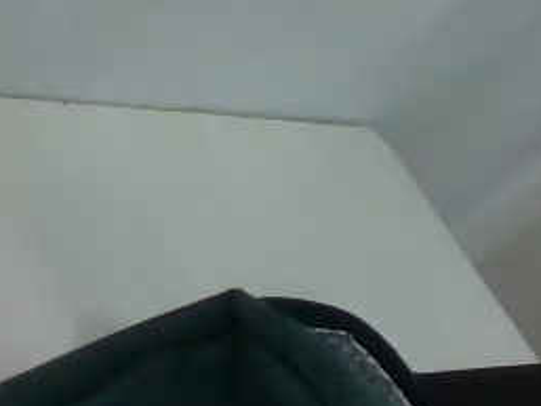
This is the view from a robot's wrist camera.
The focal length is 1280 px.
Camera-to-surface at x=264, y=289 range in centimeters? Leave out the unit. 65.1
Is the surface at x=291, y=41 less than 50 cm out from the lens? no
what depth is the surface at x=163, y=123 at
Answer in centimeters. Leave out the unit. 67.1
Work out how far the surface at x=478, y=297 is from the camera's viewpoint. Answer in centimeters. Leave out the unit. 87.6
Of the two, the surface at x=110, y=327 and the surface at x=491, y=312, which one is farther back? surface at x=491, y=312
